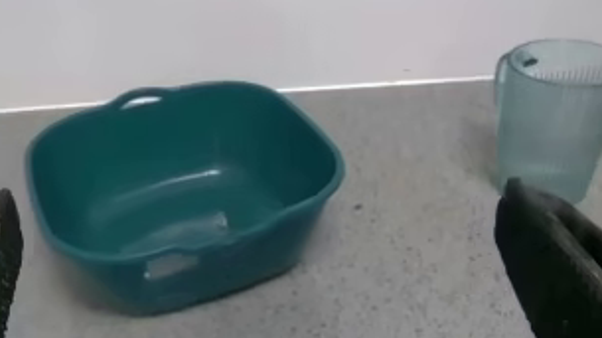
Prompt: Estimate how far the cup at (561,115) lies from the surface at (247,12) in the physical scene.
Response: 331 mm.

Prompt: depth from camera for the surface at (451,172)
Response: 572 mm.

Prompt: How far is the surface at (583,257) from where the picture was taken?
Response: 101 mm.

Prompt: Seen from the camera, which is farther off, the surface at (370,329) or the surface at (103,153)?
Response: The surface at (103,153).

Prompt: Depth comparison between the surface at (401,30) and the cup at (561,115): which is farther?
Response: The surface at (401,30).

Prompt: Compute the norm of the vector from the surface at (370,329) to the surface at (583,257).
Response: 331 mm.

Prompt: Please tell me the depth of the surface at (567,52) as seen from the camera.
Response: 533 mm.

